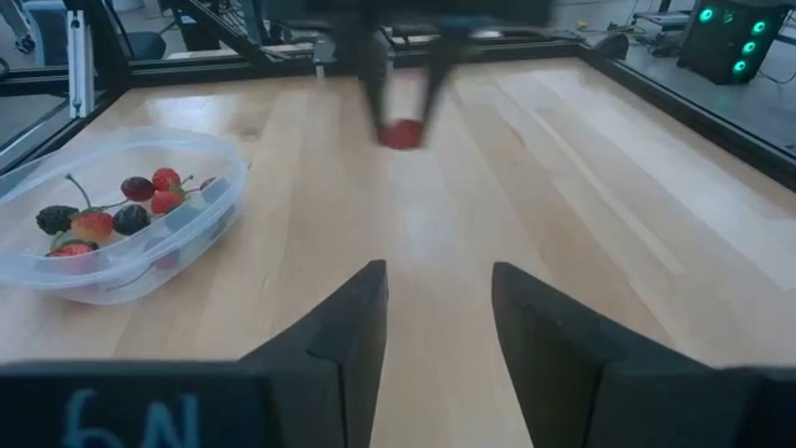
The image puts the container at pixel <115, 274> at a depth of 242 millimetres.
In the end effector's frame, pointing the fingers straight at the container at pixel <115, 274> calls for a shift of 182 millimetres left and 57 millimetres down.
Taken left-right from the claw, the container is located 182 millimetres left.
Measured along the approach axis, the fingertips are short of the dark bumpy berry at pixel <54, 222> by 195 millimetres.
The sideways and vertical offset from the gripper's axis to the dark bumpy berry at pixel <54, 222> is 278 millimetres left and 52 millimetres down.
